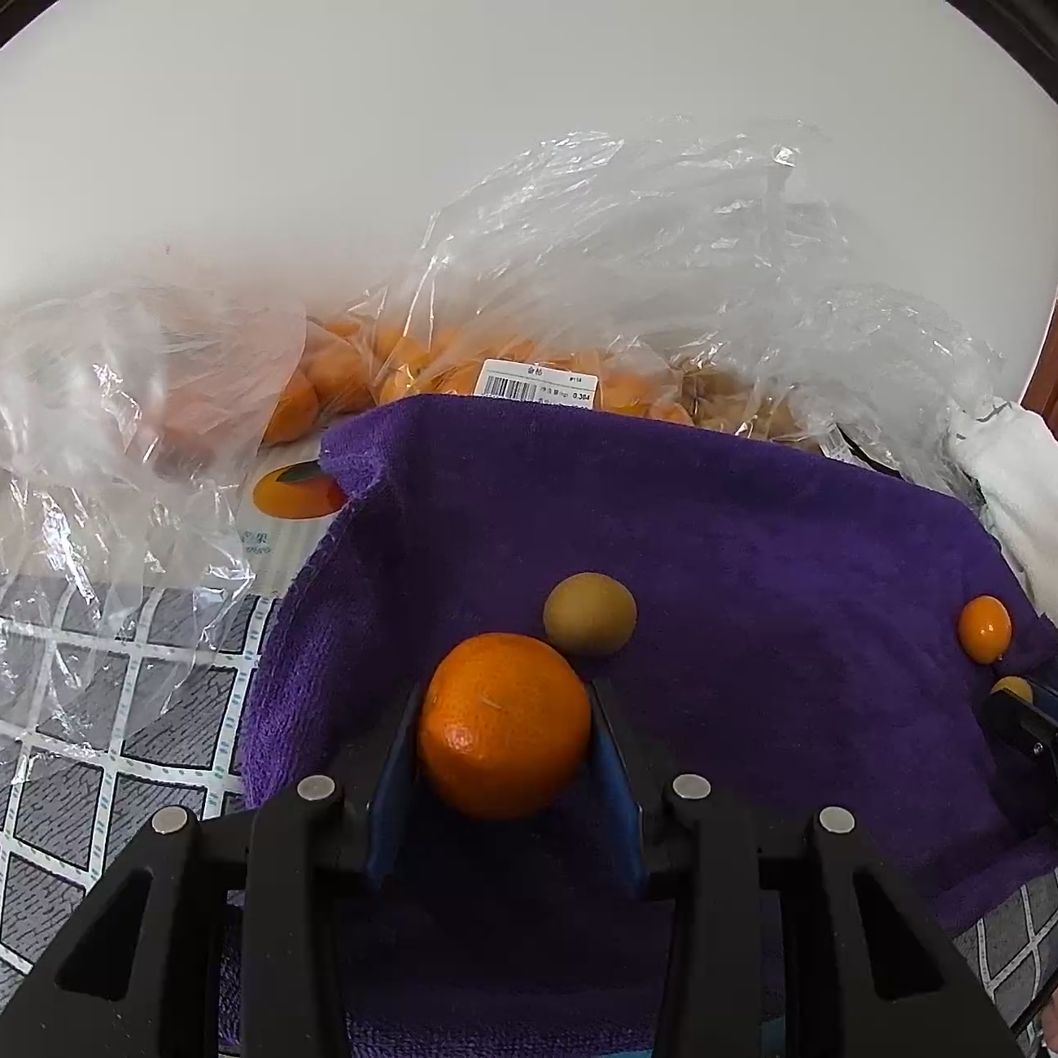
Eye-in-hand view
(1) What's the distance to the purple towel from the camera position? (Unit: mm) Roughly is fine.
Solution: 158mm
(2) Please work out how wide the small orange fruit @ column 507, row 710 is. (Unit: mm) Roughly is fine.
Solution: 35mm
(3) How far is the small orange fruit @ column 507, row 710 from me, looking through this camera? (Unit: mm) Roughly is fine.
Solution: 96mm
